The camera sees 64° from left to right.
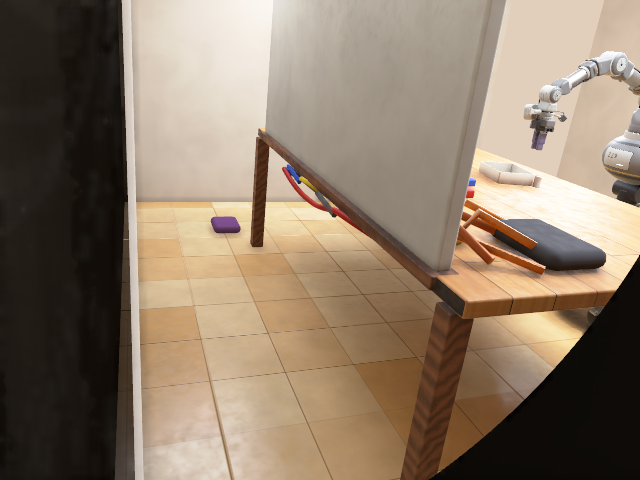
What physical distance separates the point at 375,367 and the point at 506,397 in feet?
1.753

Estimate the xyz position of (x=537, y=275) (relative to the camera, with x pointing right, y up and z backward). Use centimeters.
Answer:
(57.1, -9.3, -135.5)

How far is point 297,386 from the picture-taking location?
2.004 meters

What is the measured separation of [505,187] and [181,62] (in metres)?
2.446

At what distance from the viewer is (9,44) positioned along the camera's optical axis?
35.9 cm

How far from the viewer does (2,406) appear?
0.315m

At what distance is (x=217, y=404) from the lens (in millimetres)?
1861

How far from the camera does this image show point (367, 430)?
1.813m

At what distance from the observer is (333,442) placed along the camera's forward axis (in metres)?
1.742

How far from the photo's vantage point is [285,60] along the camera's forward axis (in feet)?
8.257

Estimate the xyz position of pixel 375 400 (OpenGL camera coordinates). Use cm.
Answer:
(21.2, -61.4, -197.2)

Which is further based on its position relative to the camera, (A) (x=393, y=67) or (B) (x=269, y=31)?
(B) (x=269, y=31)

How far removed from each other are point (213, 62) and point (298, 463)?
2.914 meters

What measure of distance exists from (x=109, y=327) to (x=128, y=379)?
569mm

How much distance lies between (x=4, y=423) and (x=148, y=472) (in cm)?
139.8

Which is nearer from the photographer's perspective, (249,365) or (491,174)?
(249,365)

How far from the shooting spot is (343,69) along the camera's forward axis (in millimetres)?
1828

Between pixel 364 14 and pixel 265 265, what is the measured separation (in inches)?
66.74

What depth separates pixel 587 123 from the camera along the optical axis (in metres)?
4.706

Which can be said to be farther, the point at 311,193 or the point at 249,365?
the point at 311,193

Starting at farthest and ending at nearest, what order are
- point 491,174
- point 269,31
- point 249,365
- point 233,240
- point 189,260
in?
point 269,31 > point 233,240 > point 189,260 > point 491,174 > point 249,365

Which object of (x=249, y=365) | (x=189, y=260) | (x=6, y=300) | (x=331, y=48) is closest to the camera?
(x=6, y=300)

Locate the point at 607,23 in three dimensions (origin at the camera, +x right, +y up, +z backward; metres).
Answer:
(2.498, 1.881, -4.481)
